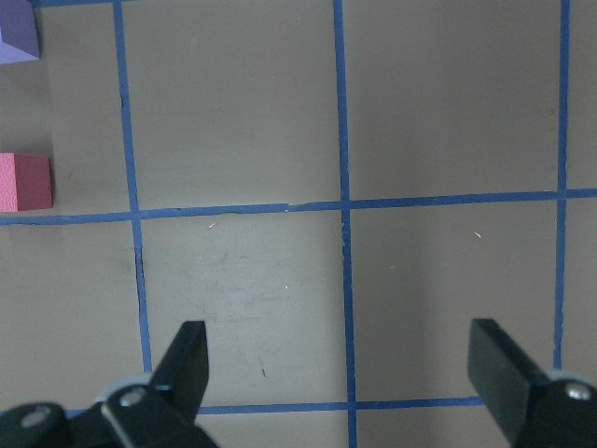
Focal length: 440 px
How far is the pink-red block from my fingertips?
43.6 centimeters.
